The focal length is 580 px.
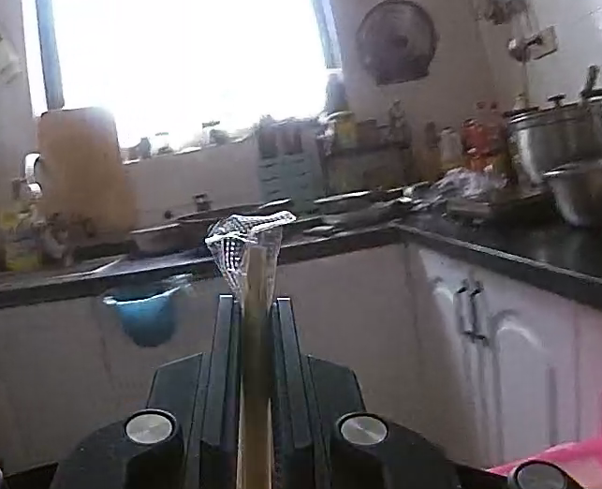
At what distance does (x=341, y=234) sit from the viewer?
4.823 feet

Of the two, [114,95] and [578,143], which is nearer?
[578,143]

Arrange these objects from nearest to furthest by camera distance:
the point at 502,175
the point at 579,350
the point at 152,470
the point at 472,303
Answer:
the point at 152,470
the point at 579,350
the point at 472,303
the point at 502,175

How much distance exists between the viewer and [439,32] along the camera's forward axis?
1934 mm

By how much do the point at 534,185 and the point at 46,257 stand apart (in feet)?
4.959

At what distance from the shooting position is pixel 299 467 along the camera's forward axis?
0.252 feet

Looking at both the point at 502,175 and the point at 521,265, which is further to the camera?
the point at 502,175

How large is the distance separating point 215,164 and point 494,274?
1261 mm

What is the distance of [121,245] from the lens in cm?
189.2

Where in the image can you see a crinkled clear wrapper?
(245, 244)

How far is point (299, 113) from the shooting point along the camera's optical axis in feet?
6.594

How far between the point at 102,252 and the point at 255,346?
187.4 cm

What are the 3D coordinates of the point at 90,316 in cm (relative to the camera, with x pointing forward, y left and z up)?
(141.9, 54.2, -19.5)

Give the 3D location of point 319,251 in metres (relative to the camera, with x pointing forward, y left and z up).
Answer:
(1.451, -0.047, -0.018)

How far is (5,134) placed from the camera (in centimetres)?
186.1

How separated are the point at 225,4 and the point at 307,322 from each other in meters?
1.246

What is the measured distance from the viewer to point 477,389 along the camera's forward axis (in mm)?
1095

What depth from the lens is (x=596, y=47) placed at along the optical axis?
1273mm
